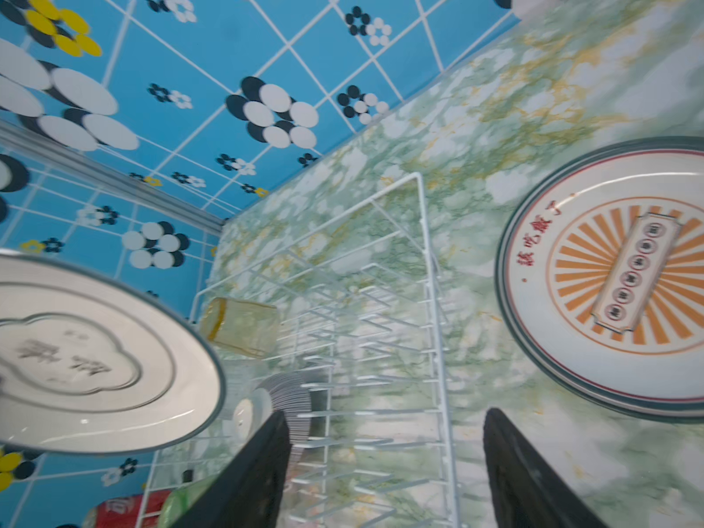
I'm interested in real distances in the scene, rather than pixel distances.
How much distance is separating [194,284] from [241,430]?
0.64 metres

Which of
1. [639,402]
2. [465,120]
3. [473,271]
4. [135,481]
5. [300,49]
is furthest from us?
[135,481]

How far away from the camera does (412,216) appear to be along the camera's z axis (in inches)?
15.68

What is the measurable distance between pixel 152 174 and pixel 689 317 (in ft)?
3.27

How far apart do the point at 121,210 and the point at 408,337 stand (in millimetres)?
842

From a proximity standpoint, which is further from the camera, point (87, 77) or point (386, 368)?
point (87, 77)

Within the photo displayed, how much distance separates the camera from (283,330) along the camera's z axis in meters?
0.53

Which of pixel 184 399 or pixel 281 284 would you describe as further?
pixel 281 284

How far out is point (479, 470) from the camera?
66 millimetres

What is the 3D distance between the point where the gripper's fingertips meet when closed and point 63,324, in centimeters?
20.2

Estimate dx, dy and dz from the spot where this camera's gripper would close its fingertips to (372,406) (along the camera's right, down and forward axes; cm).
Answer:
(1.7, 11.0, 25.6)

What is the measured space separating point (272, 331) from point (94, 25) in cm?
52.7

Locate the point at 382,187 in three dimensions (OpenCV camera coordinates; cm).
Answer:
(5.2, -11.4, 46.3)

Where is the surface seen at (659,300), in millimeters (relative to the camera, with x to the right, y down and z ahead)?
(207, 23, 175)

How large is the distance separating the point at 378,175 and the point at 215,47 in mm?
333

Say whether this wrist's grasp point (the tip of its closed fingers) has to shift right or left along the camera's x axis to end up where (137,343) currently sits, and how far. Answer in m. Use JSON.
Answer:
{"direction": "left", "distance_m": 0.145}

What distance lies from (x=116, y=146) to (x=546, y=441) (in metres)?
0.94

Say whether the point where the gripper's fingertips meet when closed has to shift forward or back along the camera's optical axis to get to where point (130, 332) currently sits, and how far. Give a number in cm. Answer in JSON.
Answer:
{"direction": "forward", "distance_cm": 10.6}

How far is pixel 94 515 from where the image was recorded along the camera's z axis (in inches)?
20.83

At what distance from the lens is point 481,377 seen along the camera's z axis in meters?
0.27

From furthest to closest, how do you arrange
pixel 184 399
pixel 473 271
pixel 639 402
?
pixel 473 271
pixel 184 399
pixel 639 402

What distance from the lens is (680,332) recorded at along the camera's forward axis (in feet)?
0.54

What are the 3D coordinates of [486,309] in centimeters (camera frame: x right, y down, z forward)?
(13.8, 4.4, 28.6)

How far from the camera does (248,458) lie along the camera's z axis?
78 mm

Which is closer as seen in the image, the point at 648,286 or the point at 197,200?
the point at 648,286

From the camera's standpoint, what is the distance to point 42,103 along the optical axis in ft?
2.12

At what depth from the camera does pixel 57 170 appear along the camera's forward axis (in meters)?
0.76
